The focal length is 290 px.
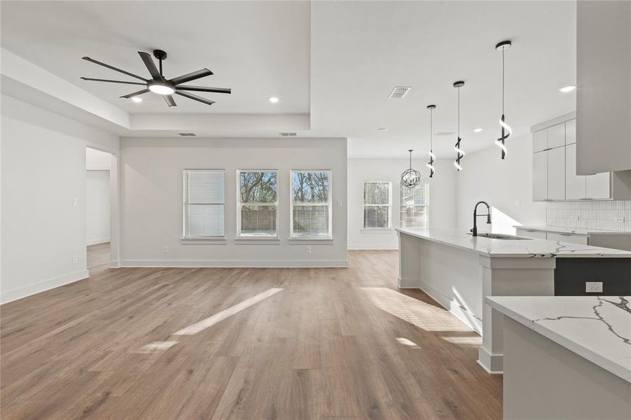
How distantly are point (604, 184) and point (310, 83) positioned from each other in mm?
4389

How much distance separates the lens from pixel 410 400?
1888 mm

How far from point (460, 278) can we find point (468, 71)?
229cm

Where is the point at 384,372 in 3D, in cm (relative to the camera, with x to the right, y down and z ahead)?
(52, 124, 221)

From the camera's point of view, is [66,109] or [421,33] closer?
[421,33]

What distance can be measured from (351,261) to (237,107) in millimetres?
4169

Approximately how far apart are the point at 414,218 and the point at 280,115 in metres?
5.52

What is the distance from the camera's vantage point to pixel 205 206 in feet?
20.6

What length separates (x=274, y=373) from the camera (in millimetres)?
2211

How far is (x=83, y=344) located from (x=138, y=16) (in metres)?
3.07

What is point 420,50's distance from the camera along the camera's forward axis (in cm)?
271

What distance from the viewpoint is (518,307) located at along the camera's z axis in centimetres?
101

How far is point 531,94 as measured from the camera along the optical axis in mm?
3809

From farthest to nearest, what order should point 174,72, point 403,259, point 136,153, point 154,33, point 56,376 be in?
point 136,153
point 403,259
point 174,72
point 154,33
point 56,376

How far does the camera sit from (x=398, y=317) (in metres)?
3.33

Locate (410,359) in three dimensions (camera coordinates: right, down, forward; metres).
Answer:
(0.78, 1.24, 2.40)

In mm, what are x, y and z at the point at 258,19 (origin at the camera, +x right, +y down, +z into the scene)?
(-531, -1779, 2707)

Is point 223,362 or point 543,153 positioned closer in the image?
point 223,362

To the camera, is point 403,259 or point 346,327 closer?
point 346,327

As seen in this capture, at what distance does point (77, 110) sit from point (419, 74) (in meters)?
4.97

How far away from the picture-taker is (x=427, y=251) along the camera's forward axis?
4273 millimetres

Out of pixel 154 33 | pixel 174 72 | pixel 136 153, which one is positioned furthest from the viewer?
pixel 136 153

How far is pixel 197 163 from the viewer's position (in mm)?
6219
